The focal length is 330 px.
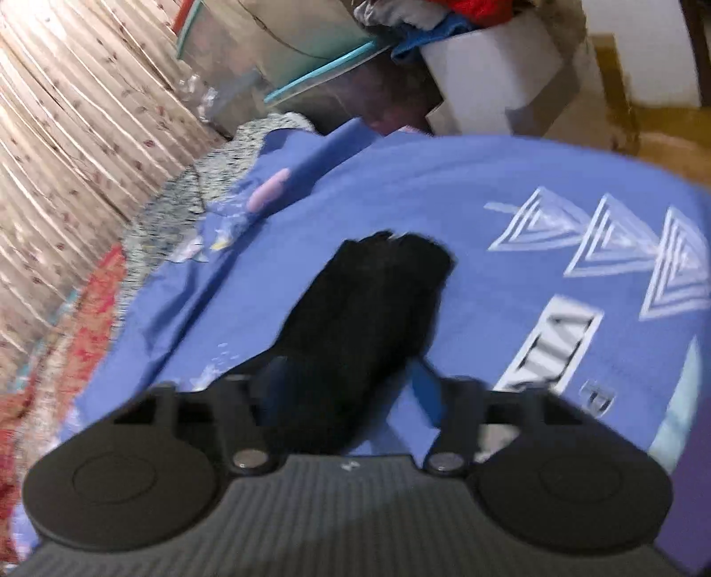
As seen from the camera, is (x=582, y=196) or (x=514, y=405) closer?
(x=514, y=405)

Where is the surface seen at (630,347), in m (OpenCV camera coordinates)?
(0.157, 0.034, 0.132)

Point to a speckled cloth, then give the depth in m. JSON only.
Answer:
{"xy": [187, 200], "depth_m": 0.643}

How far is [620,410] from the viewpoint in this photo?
4.62 inches

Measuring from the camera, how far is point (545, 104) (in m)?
0.315

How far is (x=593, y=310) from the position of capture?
0.158 m

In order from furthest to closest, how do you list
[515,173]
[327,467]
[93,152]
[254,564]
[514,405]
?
[93,152] → [515,173] → [514,405] → [327,467] → [254,564]

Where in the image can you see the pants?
(378,302)

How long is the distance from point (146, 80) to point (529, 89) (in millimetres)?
1261

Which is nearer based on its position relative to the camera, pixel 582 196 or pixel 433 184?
pixel 582 196

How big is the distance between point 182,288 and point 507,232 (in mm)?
471

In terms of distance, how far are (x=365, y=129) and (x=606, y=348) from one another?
0.433m

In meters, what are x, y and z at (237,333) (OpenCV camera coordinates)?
(-0.125, 0.054, 0.362)

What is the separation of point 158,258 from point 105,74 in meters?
0.920

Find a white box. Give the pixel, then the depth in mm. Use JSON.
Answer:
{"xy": [489, 80], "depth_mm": 303}

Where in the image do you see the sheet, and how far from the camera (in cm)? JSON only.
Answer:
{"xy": [511, 178], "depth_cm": 26.2}

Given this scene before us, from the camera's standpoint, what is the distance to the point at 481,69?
296 mm

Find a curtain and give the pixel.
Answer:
[67, 133]

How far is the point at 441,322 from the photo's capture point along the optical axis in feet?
0.712

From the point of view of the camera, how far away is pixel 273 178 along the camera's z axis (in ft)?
1.548

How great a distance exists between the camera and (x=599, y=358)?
0.461 ft

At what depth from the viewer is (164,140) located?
1049mm
